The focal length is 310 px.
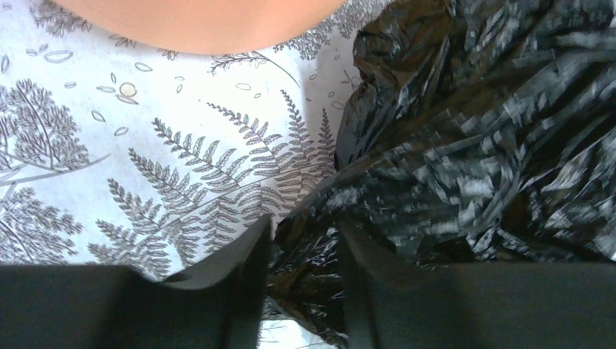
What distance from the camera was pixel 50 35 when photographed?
147 mm

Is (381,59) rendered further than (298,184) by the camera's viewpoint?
No

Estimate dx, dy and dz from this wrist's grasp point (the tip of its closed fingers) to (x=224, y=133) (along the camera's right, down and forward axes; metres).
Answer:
(-0.045, -0.043, 0.024)

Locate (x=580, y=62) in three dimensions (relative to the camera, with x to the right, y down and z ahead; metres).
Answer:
(0.111, -0.047, 0.127)

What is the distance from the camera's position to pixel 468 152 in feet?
0.409

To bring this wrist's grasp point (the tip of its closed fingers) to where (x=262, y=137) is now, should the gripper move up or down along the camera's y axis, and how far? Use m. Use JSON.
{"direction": "up", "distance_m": 0.042}

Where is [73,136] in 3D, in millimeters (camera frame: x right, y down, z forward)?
(-114, -20, 149)

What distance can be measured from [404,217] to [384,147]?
3.0 centimetres

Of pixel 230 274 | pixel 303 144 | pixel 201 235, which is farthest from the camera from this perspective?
pixel 303 144

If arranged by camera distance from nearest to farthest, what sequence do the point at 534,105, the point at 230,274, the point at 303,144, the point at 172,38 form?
the point at 230,274 → the point at 534,105 → the point at 172,38 → the point at 303,144

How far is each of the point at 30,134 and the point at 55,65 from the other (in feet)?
0.114

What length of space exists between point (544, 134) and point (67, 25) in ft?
0.738

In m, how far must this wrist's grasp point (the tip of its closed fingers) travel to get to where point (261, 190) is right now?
0.041

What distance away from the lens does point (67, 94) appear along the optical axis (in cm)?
14.9

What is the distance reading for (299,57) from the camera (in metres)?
0.190

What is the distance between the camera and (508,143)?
0.126 m

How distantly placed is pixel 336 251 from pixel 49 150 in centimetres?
14.3

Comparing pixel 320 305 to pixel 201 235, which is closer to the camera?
pixel 320 305

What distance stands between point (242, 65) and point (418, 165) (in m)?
0.114

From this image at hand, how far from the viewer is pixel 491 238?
0.507 feet

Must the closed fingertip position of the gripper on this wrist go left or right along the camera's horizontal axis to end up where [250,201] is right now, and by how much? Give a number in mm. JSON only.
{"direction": "left", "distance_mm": 31}

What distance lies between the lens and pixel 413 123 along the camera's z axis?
132 millimetres

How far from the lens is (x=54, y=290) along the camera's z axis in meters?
0.033

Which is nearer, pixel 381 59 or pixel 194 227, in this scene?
pixel 381 59

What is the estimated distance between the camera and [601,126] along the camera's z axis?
5.22 inches

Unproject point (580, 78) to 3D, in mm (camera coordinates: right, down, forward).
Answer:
(112, -41, 127)

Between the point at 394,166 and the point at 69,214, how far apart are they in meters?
0.153
